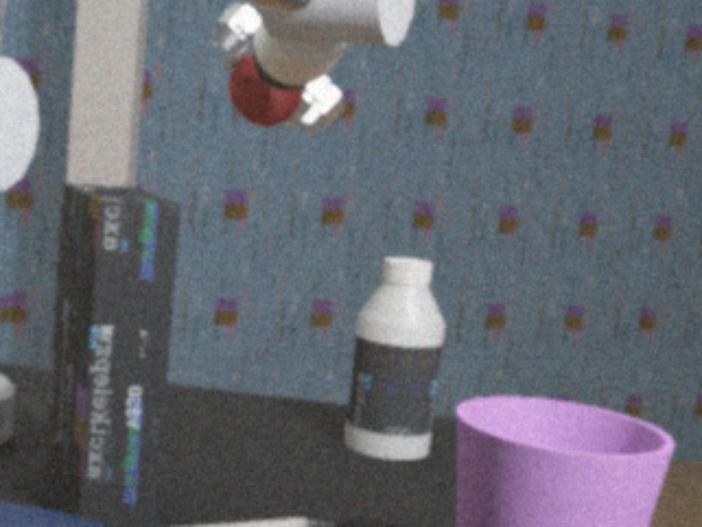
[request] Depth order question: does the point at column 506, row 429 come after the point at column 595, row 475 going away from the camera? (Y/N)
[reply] Y
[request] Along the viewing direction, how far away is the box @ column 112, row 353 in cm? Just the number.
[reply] 51.6
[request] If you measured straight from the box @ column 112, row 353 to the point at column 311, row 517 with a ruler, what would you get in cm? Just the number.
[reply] 14.9
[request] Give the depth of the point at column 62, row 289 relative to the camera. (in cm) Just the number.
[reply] 57.6
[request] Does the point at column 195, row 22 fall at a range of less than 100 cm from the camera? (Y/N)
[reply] N
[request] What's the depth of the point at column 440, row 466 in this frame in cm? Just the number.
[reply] 70.7
